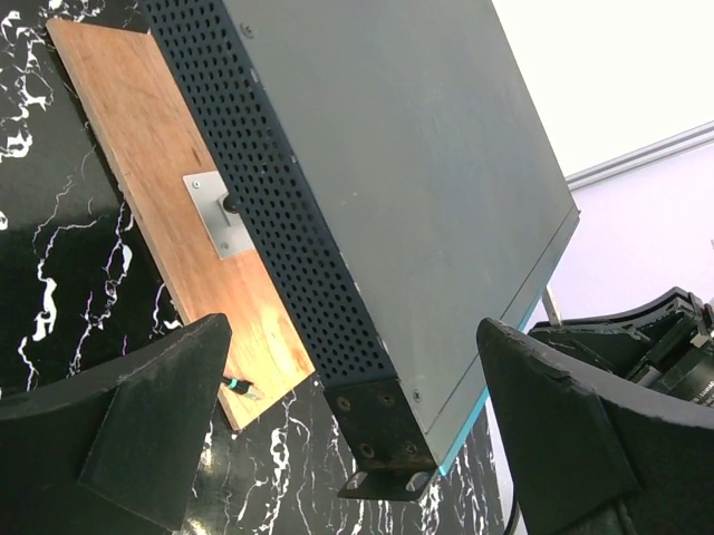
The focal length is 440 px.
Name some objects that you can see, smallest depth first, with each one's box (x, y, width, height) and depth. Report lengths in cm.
- wooden board: [47, 20, 266, 409]; 45.1 cm
- silver metal plate: [183, 172, 71, 88]; 49.8 cm

